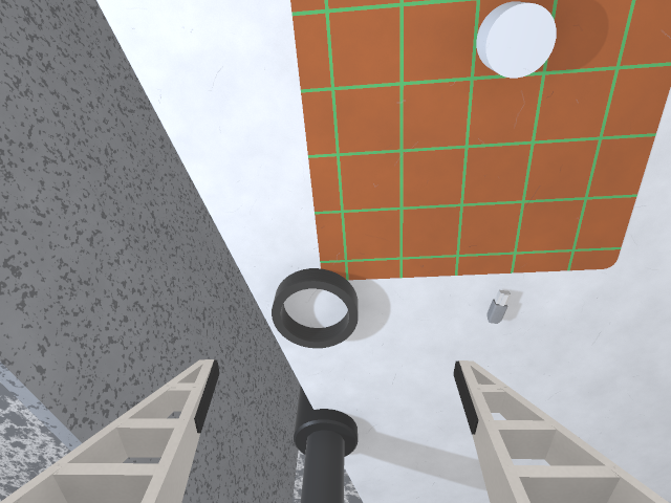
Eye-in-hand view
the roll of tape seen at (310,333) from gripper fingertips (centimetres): 39.0
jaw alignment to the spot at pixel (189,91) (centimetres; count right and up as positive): -13.1, 2.4
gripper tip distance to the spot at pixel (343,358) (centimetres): 43.1
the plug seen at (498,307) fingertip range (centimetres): 39.7
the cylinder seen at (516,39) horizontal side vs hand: right
